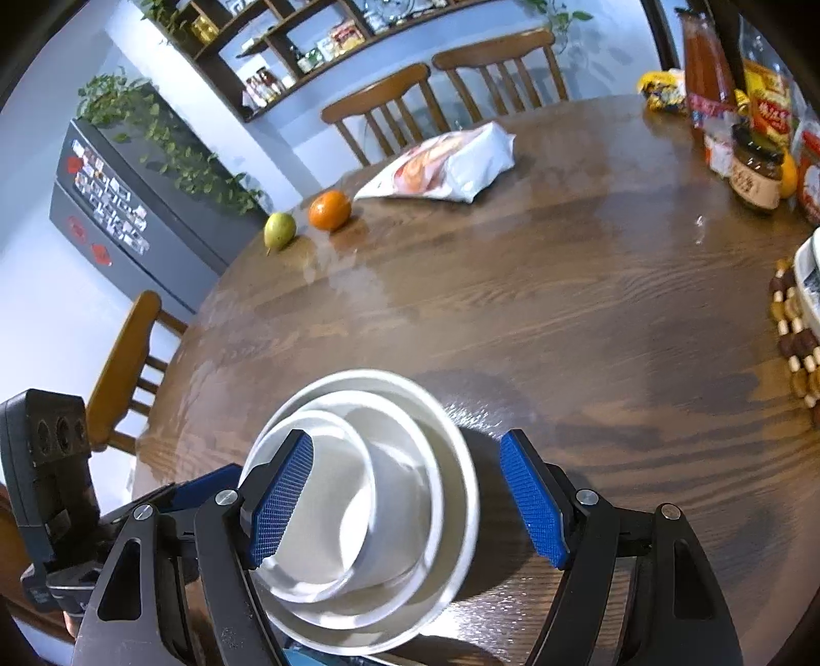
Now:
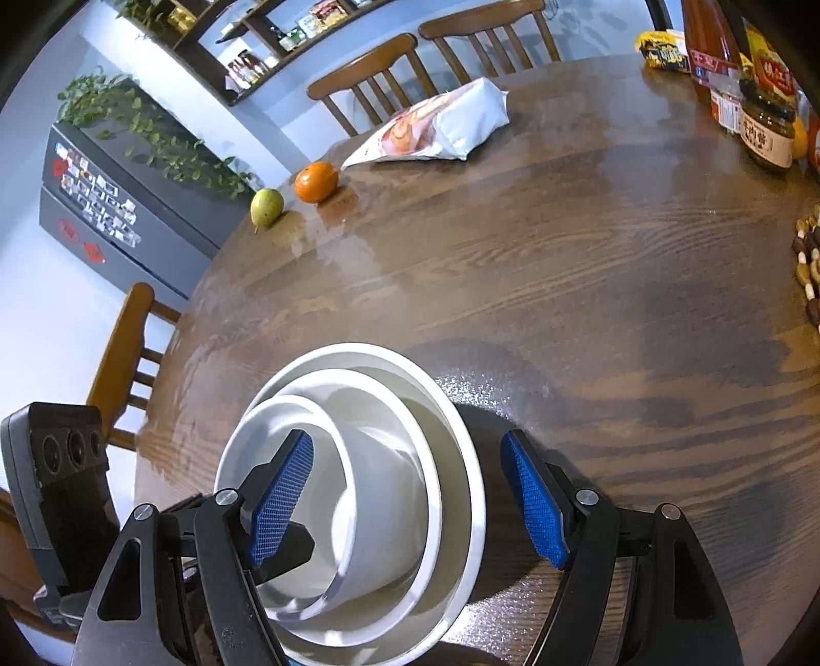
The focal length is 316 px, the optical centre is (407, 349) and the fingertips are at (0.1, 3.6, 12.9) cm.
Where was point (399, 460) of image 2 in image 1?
[406, 472]
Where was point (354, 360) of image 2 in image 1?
[368, 384]
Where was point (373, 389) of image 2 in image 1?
[387, 409]
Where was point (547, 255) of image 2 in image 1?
[540, 298]
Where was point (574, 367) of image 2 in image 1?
[558, 397]
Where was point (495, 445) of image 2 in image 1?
[489, 463]
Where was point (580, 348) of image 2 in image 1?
[564, 381]
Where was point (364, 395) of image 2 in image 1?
[378, 414]
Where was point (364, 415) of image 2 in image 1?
[376, 432]
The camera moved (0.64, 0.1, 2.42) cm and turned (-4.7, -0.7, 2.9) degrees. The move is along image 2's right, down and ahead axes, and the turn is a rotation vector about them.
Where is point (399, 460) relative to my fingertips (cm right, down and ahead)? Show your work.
Match in image 1: (406, 472)
Lens distortion: too large to triangulate
Depth by eye ≈ 11.5 cm
Right of the camera ≈ -0.3 cm
Down from the camera ≈ 4.2 cm
From the fingertips = (right, down, depth) - fingertips = (-0.3, 4.2, 11.5) - (0.1, 3.6, 12.9) = (-0.4, 0.6, -1.4) cm
Between the fingers? yes
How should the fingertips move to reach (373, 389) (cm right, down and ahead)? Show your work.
Match in image 1: (387, 409)
Lens distortion: small
Corrected for the turn = (387, 409) rotated by (4.7, 0.7, -2.9) degrees = (393, 383)
Shift in x = 393 - 373 = 20 px
Pixels from centre = 393 - 407 = -14 px
Depth = (focal length × move right - pixels from centre × move ahead) / shift = (316 × 0.64 - (-14) × 2.42) / 20 = (202.24 - (-33.88)) / 20 = 236.12 / 20 = 11.8 cm
Right of the camera = (x - centre x) × depth / focal length = (373 - 407) × 11.8 / 316 = -1.3 cm
Down from the camera = (y - centre y) × depth / focal length = (389 - 349) × 11.8 / 316 = 1.5 cm
From the fingertips = (right, down, depth) - fingertips = (-1.3, 1.5, 11.8) - (0.1, 3.6, 12.9) = (-1.4, -2.1, -1.1) cm
Between the fingers? no
